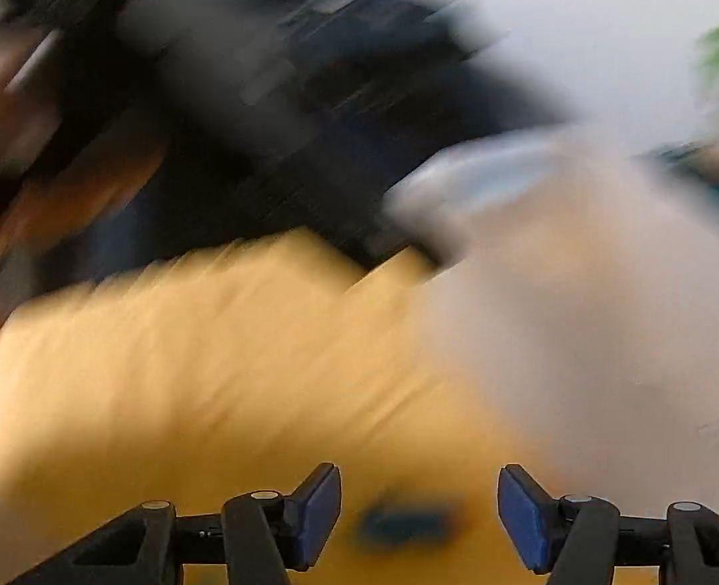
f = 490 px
In terms of distance to the camera, between the point at [272, 481] and the point at [567, 381] the larger belongs to the point at [272, 481].
The point at [671, 4] appears at a camera distance of 582 mm.
The camera is separated from the point at [354, 453] by 297 mm.
